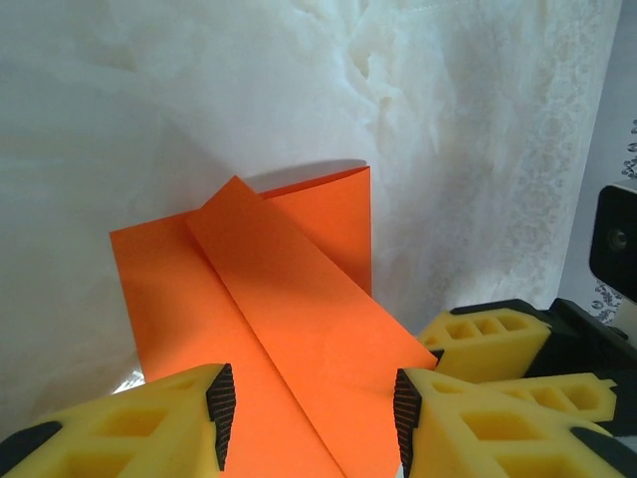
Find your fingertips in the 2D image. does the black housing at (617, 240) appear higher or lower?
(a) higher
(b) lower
a
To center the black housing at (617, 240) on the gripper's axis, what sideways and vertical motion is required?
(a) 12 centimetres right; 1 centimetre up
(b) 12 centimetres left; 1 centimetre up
a
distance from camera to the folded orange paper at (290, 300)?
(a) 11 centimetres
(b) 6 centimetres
a
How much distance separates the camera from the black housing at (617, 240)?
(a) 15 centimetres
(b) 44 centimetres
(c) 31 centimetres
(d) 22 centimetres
a
